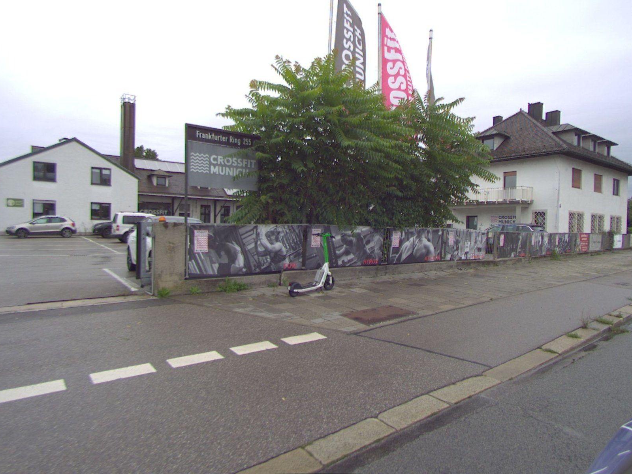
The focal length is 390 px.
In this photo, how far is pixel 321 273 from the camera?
7.86 m

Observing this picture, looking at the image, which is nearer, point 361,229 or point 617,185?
point 361,229

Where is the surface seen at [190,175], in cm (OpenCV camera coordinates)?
(-236, -112, 738)

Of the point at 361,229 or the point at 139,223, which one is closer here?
the point at 139,223

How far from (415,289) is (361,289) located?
120 cm

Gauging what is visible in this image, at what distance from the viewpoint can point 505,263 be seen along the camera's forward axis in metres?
13.9

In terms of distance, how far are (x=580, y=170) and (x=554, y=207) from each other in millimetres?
4136

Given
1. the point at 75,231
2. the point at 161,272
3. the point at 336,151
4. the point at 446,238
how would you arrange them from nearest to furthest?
the point at 161,272
the point at 336,151
the point at 446,238
the point at 75,231

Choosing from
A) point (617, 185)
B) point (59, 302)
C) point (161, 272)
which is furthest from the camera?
point (617, 185)

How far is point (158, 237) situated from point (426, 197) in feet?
26.1

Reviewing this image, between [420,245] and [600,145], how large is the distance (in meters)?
29.3

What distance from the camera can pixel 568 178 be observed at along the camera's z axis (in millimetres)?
27113

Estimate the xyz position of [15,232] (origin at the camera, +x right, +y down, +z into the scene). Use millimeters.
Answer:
(-19499, -310, 25605)

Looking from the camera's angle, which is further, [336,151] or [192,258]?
[336,151]

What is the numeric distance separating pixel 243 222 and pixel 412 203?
16.9 ft

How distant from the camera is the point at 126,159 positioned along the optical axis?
42.8m

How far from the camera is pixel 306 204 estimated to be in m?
8.58

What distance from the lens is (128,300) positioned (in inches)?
250

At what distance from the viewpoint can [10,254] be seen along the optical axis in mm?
15561

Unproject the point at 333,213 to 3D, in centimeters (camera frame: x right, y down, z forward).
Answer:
(41, -51, 894)

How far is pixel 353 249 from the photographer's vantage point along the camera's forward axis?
955 centimetres

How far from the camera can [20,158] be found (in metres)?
28.8

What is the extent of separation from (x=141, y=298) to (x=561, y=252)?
700 inches
